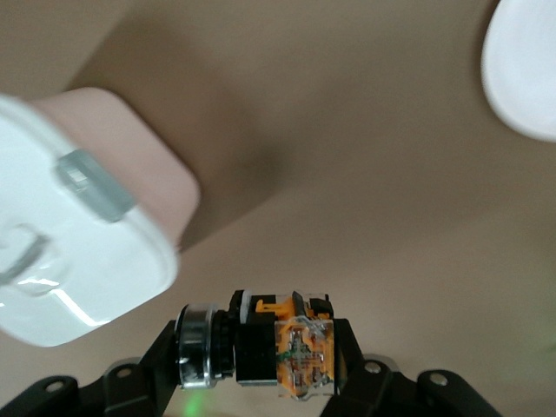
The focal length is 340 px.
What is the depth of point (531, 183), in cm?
36.3
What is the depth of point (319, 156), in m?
0.393
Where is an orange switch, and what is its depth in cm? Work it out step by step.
Pixel: (282, 349)
Edge pixels: (276, 352), (332, 335)
Apparent size = √((332 − 276)² + (352 − 335)²) = 59 px
Real size ≈ 2.4 cm
Distance = focal length × real size ÷ apparent size = 340 × 2.4 ÷ 59 = 13.8 cm
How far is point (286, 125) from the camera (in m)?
0.379
